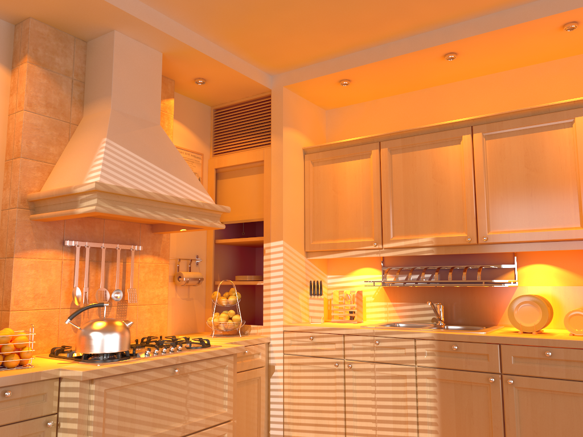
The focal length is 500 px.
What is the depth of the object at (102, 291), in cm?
280.8
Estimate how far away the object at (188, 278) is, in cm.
351.4
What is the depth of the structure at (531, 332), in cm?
276.8
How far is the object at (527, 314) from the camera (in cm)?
274.2
